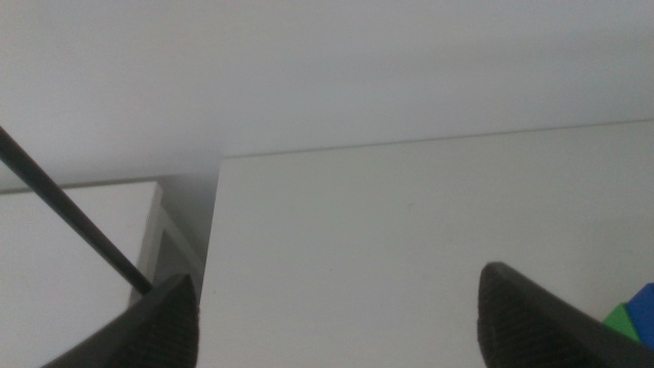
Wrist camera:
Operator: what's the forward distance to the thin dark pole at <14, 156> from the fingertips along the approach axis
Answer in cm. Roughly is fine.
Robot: about 26 cm
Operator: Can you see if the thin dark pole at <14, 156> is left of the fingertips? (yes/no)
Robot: yes
